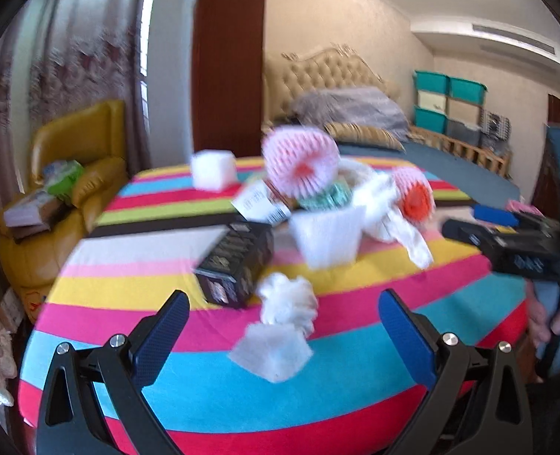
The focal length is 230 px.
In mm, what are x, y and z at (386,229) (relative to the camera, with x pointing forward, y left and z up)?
(263, -132, -2)

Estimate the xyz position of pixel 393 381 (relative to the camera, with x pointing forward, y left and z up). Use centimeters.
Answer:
(12.1, -8.0, -11.0)

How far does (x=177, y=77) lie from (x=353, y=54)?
196.0 centimetres

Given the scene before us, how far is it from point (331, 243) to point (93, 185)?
3.288 ft

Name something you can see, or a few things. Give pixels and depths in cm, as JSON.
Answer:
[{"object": "white bag", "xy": [392, 213], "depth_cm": 25.5}, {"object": "white foam block", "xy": [272, 351], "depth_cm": 12.8}, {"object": "black box", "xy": [237, 266], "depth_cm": 19.0}, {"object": "foam sheet", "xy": [326, 236], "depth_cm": 22.3}, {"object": "foam cube", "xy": [213, 169], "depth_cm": 37.8}, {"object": "crumpled tissue", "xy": [289, 303], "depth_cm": 16.9}]

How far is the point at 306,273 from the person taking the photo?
0.729 ft

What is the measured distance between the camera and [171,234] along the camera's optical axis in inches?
10.65

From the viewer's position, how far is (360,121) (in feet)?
5.617

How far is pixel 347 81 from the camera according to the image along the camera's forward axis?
6.674ft

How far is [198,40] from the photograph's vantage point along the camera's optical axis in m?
0.545

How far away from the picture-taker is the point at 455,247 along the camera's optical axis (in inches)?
9.82

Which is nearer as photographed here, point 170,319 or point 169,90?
point 170,319

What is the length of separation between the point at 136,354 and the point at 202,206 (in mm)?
297

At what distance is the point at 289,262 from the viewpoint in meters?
0.239

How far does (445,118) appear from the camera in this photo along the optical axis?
238.4cm

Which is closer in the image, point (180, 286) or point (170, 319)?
point (170, 319)

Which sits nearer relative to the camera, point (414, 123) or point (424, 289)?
point (424, 289)

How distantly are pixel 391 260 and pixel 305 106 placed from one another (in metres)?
1.714
